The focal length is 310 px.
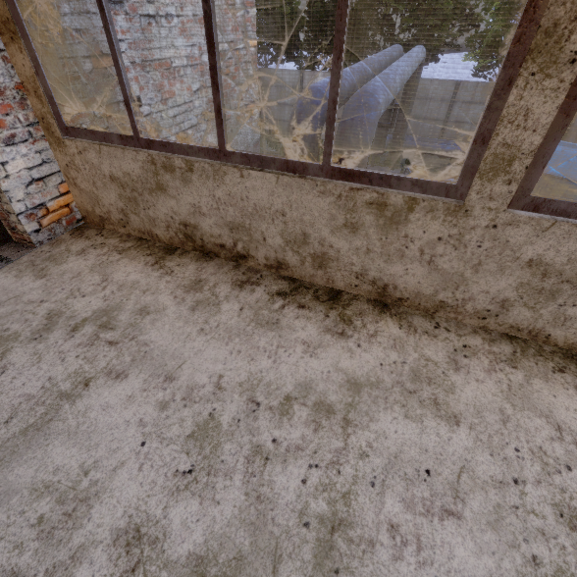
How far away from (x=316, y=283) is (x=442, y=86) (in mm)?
19963

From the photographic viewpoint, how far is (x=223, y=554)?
3.91 ft

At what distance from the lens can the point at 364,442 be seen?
1.55 m

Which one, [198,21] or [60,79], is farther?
[198,21]

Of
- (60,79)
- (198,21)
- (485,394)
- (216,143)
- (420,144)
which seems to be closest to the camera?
(485,394)

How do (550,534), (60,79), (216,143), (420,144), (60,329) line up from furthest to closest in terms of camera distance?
(420,144) > (216,143) > (60,79) > (60,329) > (550,534)

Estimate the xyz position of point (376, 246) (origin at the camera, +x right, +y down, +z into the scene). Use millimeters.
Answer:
(572, -271, 2087)

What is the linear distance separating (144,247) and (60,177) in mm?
992

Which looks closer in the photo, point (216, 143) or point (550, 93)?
point (550, 93)

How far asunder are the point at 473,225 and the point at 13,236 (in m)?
3.66

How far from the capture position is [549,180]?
11.9 m

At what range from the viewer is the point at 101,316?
2.13m

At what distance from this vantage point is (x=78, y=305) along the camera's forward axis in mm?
2208

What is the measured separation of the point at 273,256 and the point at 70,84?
2.32 metres

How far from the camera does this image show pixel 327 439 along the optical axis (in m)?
1.55

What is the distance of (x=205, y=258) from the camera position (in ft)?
8.81

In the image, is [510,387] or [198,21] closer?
[510,387]

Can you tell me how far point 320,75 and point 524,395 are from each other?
71.7 feet

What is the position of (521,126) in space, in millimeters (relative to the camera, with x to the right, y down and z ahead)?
(1044, -728, 1465)

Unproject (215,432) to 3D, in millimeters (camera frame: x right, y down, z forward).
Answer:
(-371, 725, 1553)

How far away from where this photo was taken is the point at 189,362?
6.12 feet

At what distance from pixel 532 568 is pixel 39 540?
6.31ft

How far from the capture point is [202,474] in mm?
1404
